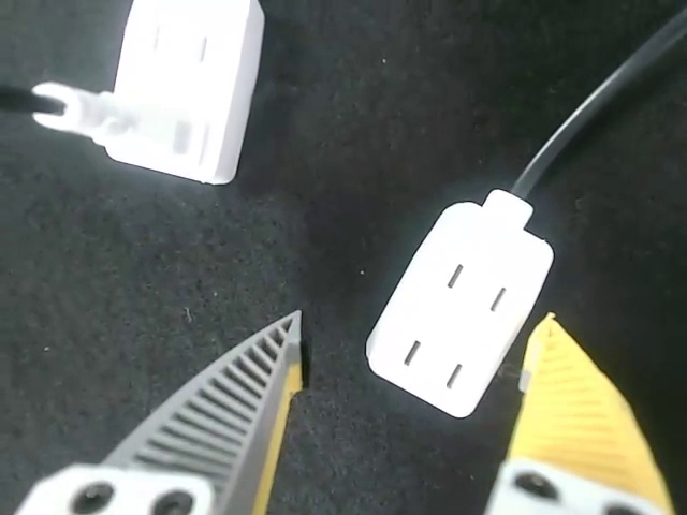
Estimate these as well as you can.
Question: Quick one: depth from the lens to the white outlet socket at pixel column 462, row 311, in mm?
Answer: The estimated depth of the white outlet socket at pixel column 462, row 311 from the camera is 117 mm.

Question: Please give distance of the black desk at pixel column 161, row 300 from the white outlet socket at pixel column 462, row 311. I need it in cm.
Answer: A string stretched from the black desk at pixel column 161, row 300 to the white outlet socket at pixel column 462, row 311 would measure 8.7 cm.

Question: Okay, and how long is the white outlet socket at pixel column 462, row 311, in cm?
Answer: Measured along its longest side, the white outlet socket at pixel column 462, row 311 is about 5.5 cm.

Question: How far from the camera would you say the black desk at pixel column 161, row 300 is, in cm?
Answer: The black desk at pixel column 161, row 300 lies at roughly 14.6 cm from the camera.

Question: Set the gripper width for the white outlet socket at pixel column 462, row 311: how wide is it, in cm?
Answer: The real width of the white outlet socket at pixel column 462, row 311 is roughly 3.1 cm.

